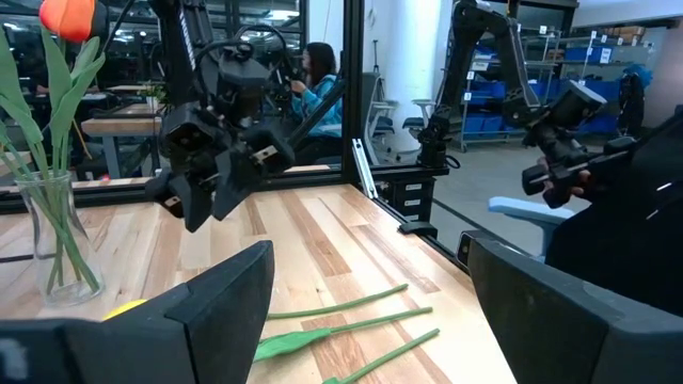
Is the orange tulip left or right of the gripper, and by how much, in centimeters? Round it.
Left 25 centimetres

How much further along its pointing direction must the tool tip go to reach the level of the orange tulip, in centimeters? Round it.
24 centimetres

Which way in the onboard image, up or down, gets the tool pointing at the orange tulip?
Up

